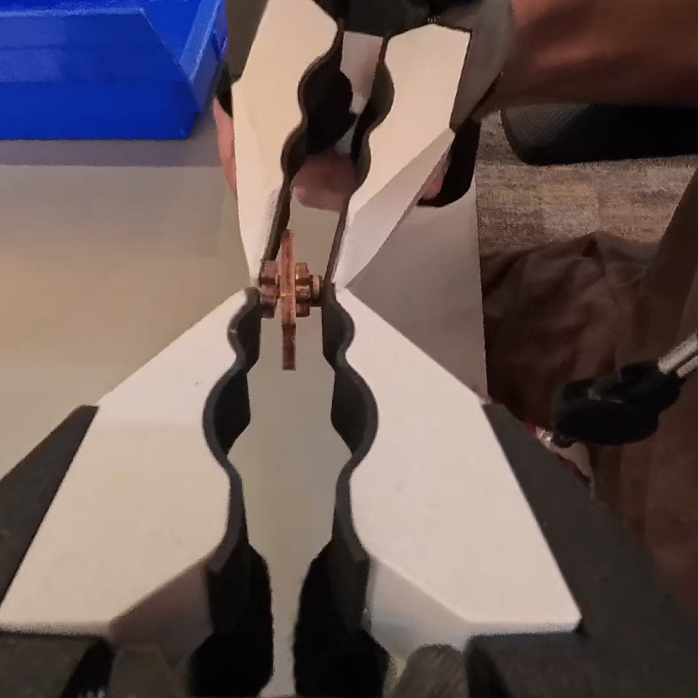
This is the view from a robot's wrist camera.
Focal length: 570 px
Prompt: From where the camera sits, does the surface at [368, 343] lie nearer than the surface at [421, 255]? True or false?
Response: True

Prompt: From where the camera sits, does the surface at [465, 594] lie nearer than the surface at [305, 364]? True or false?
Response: True

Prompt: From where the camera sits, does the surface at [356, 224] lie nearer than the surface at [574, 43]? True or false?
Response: True

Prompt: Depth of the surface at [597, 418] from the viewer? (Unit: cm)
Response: 19.0 cm

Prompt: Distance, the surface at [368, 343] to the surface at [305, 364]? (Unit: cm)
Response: 20.3 cm

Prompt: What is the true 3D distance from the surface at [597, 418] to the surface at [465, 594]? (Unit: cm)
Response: 13.8 cm

